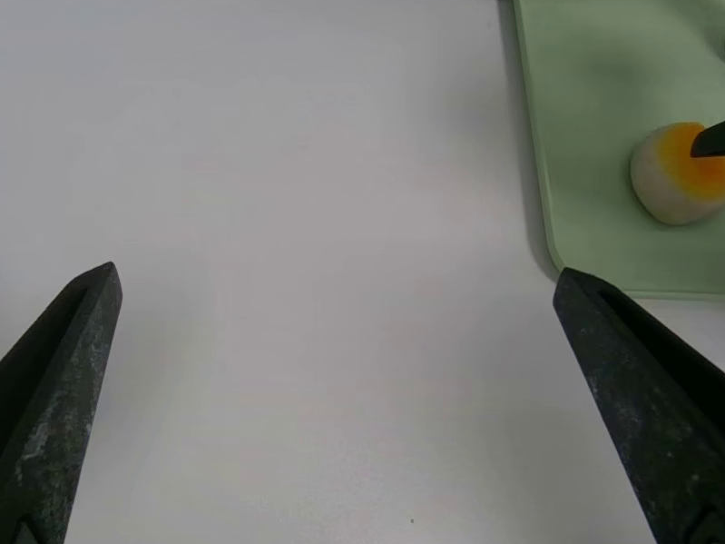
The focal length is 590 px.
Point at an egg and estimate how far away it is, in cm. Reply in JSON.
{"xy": [686, 186], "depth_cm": 34.3}
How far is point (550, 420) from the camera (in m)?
0.322
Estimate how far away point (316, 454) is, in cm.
30.2
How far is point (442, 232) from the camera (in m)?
0.349
